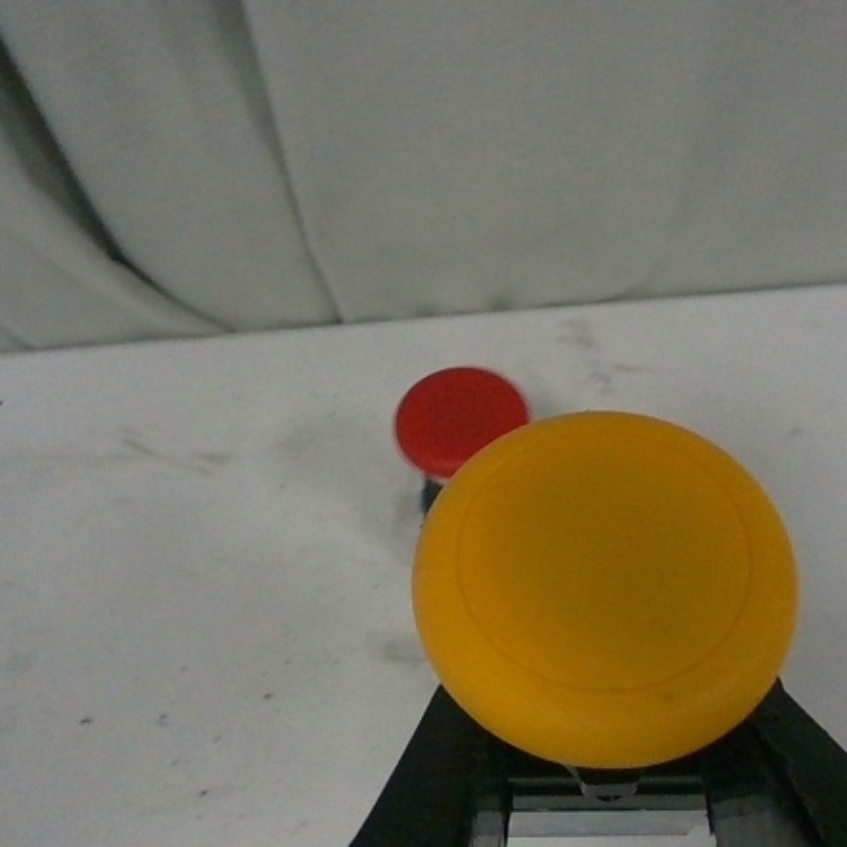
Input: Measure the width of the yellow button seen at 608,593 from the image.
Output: About 3.5 cm, judging by the image.
